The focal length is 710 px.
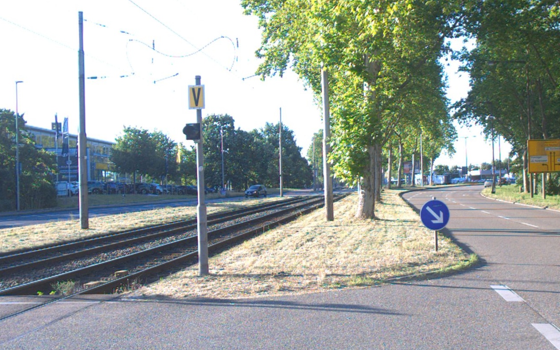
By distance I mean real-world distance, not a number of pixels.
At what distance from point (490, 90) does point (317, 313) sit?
6492 cm

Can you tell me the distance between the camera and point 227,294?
9.99m

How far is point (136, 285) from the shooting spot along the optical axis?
1201cm

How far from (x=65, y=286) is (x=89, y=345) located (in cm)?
473

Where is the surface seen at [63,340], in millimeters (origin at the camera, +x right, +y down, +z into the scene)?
(-2189, 1598, 7306)

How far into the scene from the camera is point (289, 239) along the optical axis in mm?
18639

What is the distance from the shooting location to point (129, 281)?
42.6 ft

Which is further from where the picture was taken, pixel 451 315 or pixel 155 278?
pixel 155 278

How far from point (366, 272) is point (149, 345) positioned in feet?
16.9

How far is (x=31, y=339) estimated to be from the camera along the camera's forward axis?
7476 mm

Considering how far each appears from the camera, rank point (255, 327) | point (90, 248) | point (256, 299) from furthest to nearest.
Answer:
point (90, 248) > point (256, 299) > point (255, 327)

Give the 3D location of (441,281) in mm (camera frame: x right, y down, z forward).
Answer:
(2510, 1578, 10885)

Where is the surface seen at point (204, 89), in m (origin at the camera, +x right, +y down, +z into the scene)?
(-1.29, -1.40, 12.29)

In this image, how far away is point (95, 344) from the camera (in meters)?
7.05

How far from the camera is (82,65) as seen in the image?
2820 centimetres

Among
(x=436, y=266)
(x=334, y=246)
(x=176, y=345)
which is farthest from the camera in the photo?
(x=334, y=246)

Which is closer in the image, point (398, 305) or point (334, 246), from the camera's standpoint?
point (398, 305)

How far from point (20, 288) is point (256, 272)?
3917 mm

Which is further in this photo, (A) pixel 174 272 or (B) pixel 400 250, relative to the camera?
(B) pixel 400 250

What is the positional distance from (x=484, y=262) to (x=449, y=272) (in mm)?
1964

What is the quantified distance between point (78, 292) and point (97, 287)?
288mm

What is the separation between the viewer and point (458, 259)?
42.6 feet

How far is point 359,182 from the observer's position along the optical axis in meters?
25.0
